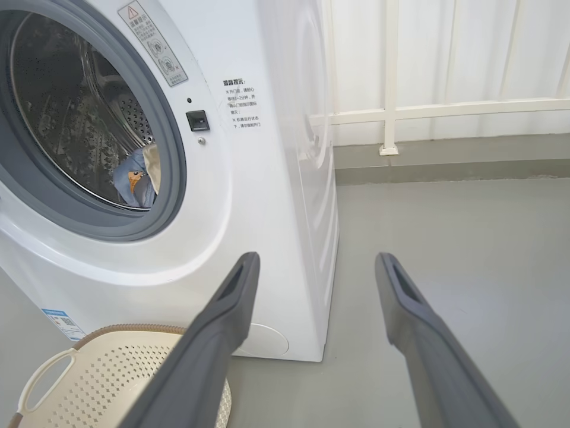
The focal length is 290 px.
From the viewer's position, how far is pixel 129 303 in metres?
0.504

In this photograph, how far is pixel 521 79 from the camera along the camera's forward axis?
2.850 ft

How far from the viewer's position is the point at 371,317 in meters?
0.576

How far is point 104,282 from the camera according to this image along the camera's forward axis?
1.590ft

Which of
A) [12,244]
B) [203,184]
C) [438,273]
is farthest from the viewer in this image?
[438,273]

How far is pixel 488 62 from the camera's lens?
861 mm

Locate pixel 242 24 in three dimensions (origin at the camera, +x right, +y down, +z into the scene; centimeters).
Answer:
(-3.4, -15.5, 23.8)

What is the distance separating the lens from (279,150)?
0.292 meters

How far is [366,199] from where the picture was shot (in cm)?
95.3

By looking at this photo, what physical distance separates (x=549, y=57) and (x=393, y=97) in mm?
497

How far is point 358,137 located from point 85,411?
1.056 m

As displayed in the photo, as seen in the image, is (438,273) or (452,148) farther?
(452,148)

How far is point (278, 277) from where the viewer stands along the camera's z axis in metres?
0.394

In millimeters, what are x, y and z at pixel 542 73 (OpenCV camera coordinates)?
(825, -453, 846)

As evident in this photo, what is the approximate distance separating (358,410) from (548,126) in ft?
3.930

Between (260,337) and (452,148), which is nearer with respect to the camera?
(260,337)

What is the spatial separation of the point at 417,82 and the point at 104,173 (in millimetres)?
945

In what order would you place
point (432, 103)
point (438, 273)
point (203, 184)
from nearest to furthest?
point (203, 184) → point (438, 273) → point (432, 103)

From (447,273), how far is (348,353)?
0.983ft

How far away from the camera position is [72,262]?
0.494 m

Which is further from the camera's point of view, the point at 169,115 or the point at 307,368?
the point at 307,368

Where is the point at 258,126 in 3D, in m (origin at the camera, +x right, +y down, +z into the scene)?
(-0.025, -0.084, 0.284)

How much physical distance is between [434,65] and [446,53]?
0.046 m
